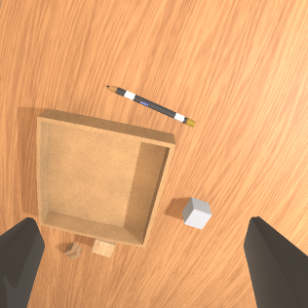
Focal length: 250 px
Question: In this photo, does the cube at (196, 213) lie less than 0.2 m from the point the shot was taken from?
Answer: Nope.

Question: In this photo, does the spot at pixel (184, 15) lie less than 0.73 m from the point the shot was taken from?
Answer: Yep.

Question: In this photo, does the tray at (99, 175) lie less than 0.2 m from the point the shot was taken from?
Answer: Nope.

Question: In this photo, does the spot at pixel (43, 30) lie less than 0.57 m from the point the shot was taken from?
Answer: Yep.

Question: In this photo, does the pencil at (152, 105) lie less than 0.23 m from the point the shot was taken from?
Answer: Nope.

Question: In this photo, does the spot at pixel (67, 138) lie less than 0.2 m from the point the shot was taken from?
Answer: Nope.

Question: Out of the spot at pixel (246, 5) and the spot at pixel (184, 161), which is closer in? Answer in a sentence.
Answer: The spot at pixel (246, 5) is closest.

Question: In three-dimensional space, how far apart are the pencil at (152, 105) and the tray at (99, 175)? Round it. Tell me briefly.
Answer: Roughly 0.16 m.

